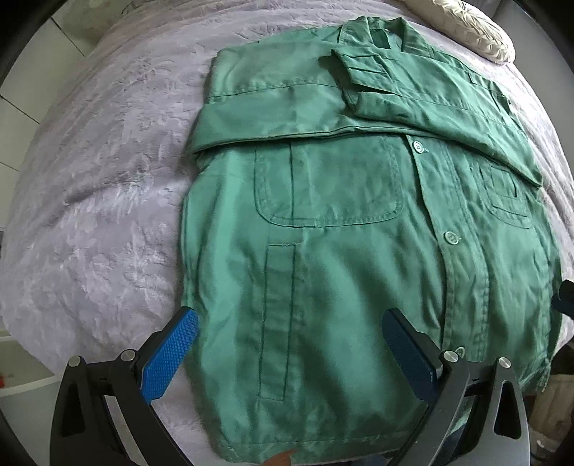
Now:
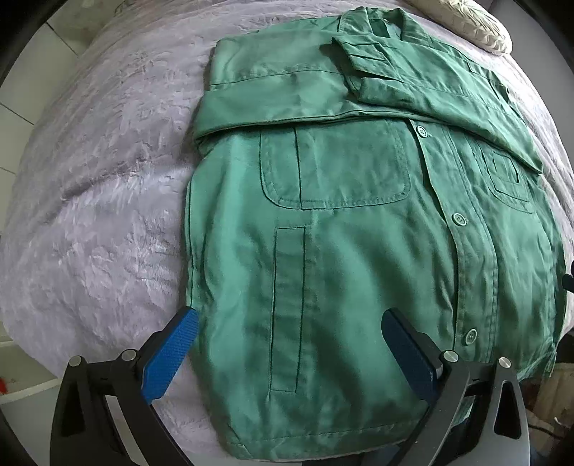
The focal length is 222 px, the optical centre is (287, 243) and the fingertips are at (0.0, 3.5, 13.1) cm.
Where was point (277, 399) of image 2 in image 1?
[266, 406]
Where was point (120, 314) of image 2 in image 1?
[119, 319]
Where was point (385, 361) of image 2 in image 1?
[369, 375]
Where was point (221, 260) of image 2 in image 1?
[215, 274]
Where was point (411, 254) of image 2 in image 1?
[399, 273]
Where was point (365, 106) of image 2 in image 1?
[361, 121]
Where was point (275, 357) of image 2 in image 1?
[264, 367]
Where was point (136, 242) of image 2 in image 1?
[135, 251]
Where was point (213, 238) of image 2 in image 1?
[207, 252]
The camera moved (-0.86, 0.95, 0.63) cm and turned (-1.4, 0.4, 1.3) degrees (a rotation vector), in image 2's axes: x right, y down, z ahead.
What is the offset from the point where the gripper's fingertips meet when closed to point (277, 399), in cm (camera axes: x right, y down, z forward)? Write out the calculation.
In image 1: (266, 406)
Lens distortion: too large to triangulate
Estimated depth ≈ 15.1 cm
Right of the camera ≈ -0.8 cm
Down from the camera ≈ 13.0 cm
Offset = (right, down, depth) − fingertips = (-0.8, 13.0, 15.1) − (0.0, 3.5, 13.1) = (-0.8, 9.5, 2.0) cm
Between the fingers? no
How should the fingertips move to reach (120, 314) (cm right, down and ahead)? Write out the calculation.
In image 1: (119, 319)
Lens distortion: too large to triangulate
Estimated depth ≈ 18.0 cm
Right of the camera ≈ -17.9 cm
Down from the camera ≈ 7.7 cm
Offset = (right, down, depth) − fingertips = (-17.9, 7.7, 18.0) − (0.0, 3.5, 13.1) = (-17.9, 4.2, 4.9) cm
Between the fingers? no
